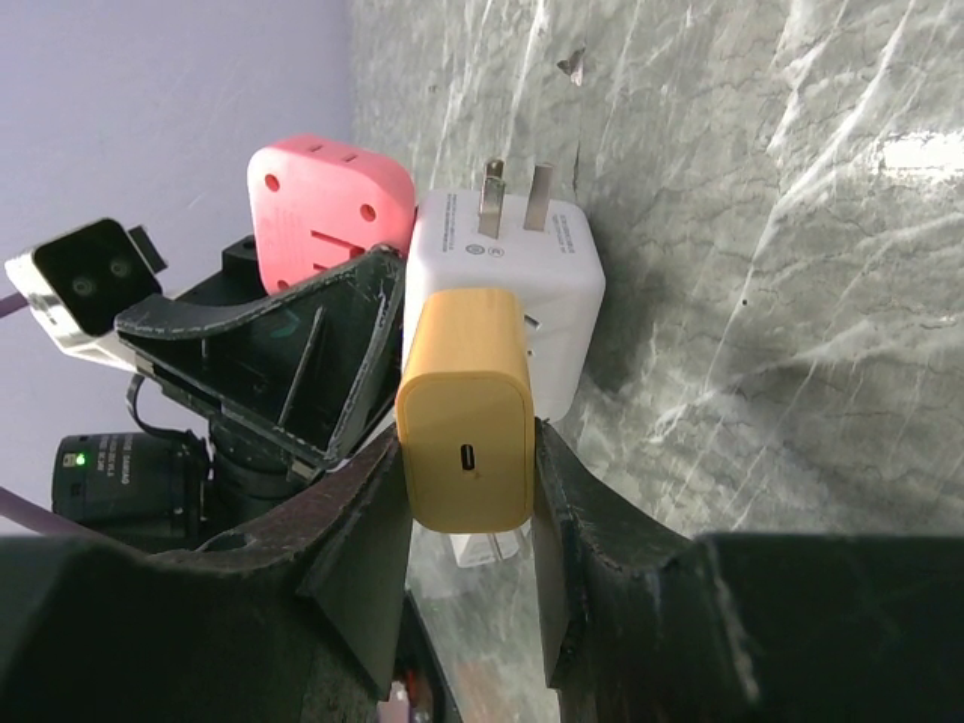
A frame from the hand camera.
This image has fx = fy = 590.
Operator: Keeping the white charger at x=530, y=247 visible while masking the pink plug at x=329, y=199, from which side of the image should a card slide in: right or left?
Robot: left
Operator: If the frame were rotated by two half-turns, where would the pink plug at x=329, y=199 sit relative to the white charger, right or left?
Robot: left
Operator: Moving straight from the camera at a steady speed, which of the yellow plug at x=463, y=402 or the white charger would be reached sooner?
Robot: the yellow plug
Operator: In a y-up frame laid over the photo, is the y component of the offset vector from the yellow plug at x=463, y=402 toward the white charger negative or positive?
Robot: positive
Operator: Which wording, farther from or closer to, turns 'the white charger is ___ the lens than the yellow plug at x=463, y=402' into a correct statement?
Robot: farther from
